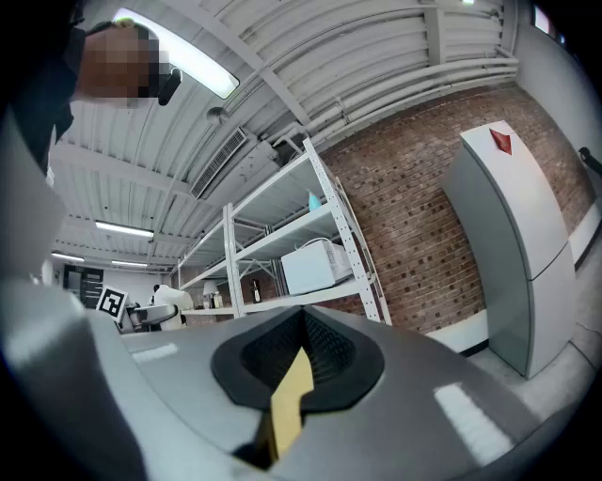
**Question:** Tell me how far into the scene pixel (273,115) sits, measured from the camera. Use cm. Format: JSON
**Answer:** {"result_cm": 132.6}

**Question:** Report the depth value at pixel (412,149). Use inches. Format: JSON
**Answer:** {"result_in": 42.2}

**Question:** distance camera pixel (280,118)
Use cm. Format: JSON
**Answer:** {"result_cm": 139.6}

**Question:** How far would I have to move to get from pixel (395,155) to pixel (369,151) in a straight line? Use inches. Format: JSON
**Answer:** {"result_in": 11.0}

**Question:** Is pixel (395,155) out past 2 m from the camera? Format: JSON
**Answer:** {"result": false}

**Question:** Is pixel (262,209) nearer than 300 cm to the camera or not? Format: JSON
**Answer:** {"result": true}

